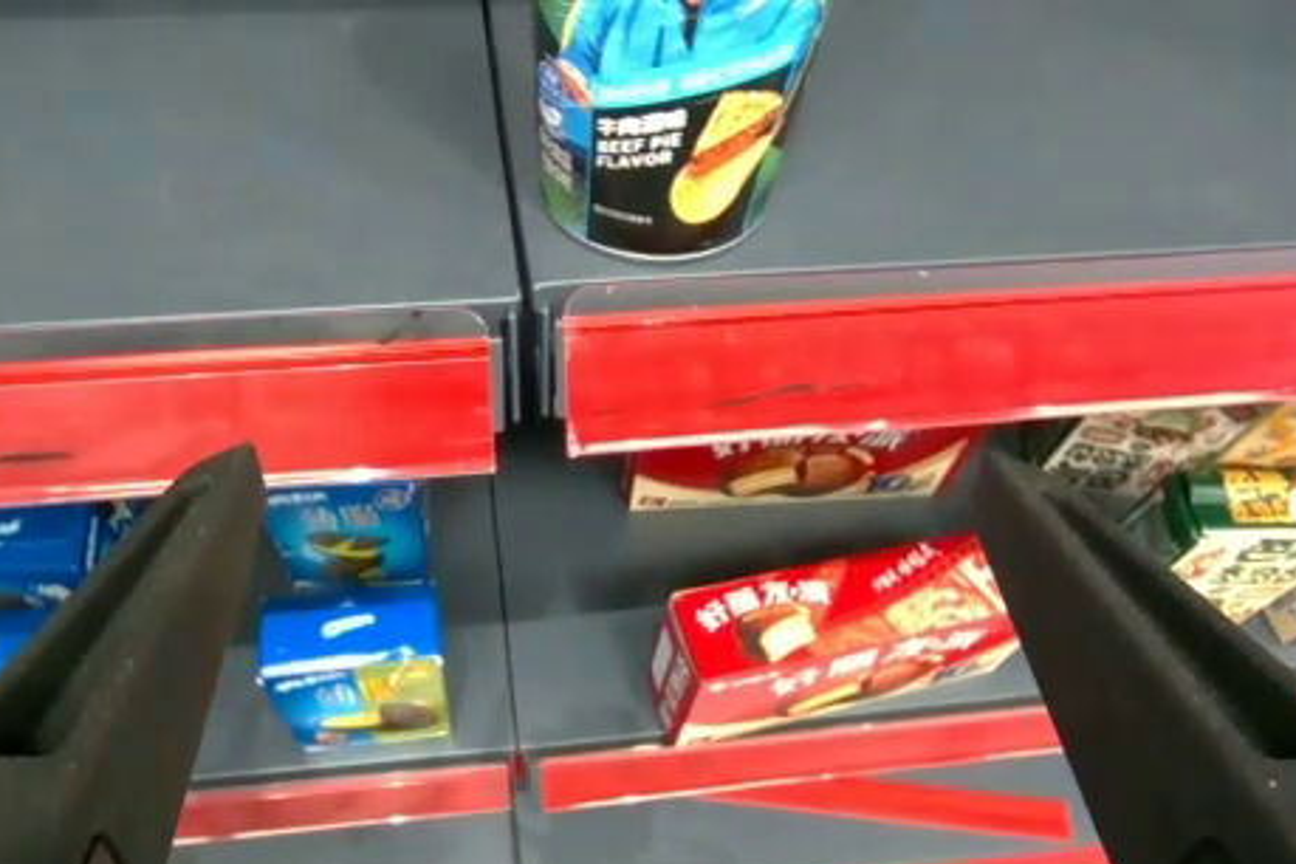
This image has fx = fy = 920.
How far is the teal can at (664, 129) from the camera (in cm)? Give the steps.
Real span: about 6.1 cm
Opposite edges: (537, 129), (783, 129)
Span in pixels = 783 - 537 = 246 px
Depth = focal length * real span / span in pixels = 920 * 6.1 / 246 = 22.8 cm
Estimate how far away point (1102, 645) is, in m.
0.096
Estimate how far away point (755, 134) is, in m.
0.223
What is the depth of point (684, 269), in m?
0.246
